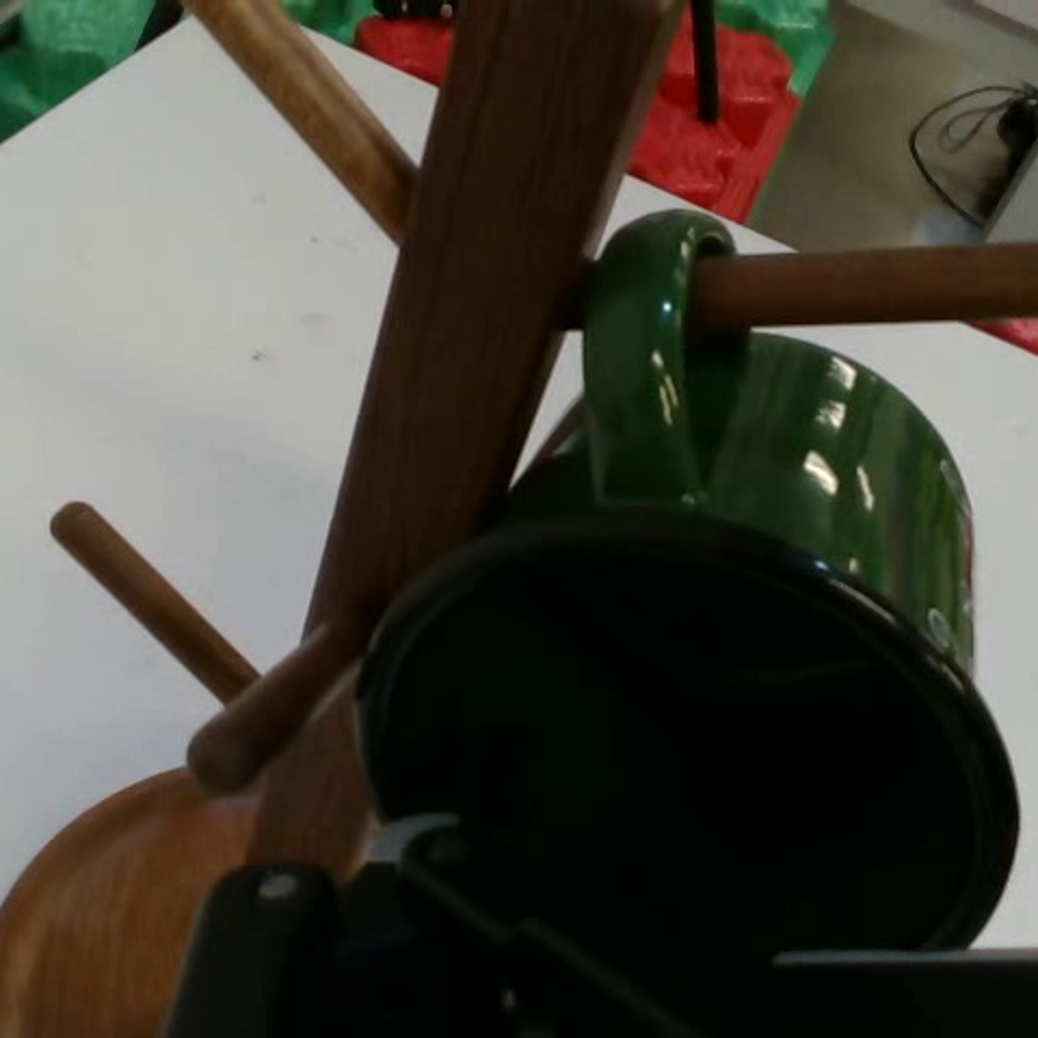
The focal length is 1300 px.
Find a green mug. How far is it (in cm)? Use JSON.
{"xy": [695, 751], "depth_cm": 20.8}
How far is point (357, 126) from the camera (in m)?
0.175
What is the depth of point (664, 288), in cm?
16.4
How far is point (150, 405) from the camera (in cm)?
52.1
